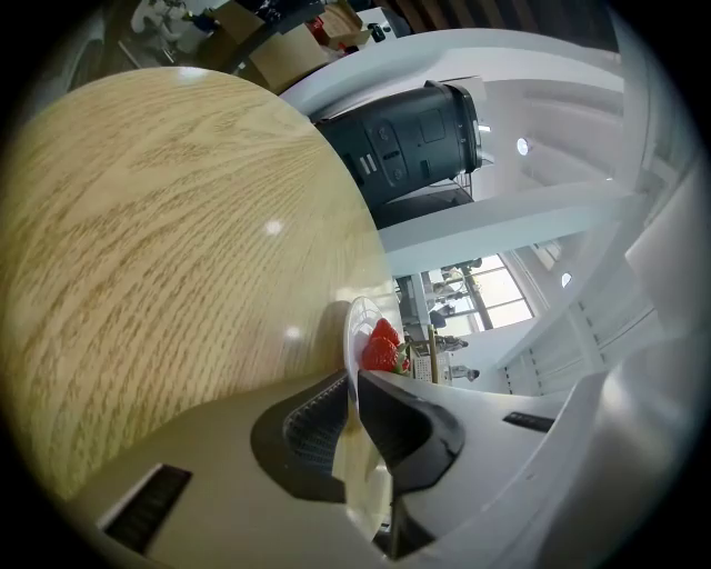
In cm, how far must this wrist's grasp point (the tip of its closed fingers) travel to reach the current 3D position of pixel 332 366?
2.8

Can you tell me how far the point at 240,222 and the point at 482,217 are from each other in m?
0.919

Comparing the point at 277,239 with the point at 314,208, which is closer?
the point at 277,239

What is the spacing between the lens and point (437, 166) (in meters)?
0.719

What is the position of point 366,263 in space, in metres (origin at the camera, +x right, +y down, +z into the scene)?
(0.017, -0.031, 0.243)

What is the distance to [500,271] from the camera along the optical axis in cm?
450.4

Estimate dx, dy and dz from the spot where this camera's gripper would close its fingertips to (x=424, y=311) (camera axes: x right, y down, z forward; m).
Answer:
(0.324, 0.073, 0.638)

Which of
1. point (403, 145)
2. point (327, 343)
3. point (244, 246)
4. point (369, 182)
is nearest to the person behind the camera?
point (244, 246)

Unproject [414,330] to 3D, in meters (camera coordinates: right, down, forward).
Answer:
(0.302, 0.228, 0.793)

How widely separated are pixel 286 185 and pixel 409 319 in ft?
2.618

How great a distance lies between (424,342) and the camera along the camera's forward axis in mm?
735

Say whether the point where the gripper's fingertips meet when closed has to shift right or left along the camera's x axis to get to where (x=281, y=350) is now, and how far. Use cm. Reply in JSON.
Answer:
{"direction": "left", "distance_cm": 4.3}

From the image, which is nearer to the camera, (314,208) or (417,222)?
(314,208)

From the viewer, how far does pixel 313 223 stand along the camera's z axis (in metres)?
0.129

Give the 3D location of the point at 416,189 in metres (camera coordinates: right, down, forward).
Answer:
(0.355, -0.552, 0.858)

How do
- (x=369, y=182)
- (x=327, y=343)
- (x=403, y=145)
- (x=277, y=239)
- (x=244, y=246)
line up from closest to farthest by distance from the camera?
(x=244, y=246), (x=277, y=239), (x=327, y=343), (x=403, y=145), (x=369, y=182)

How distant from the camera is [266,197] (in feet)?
0.275

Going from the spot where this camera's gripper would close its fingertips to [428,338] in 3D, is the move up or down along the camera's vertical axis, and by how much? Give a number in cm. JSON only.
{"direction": "down", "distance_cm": 20.7}

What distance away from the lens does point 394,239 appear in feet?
2.692

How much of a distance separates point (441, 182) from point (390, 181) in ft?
2.145

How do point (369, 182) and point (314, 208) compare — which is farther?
point (369, 182)

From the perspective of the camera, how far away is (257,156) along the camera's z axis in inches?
3.10

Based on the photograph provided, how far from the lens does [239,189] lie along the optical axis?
0.066m

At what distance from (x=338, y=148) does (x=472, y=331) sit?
5.261 meters

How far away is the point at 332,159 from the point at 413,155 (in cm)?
73.5

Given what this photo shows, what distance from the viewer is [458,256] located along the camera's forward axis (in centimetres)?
75.4

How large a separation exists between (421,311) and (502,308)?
525.0cm
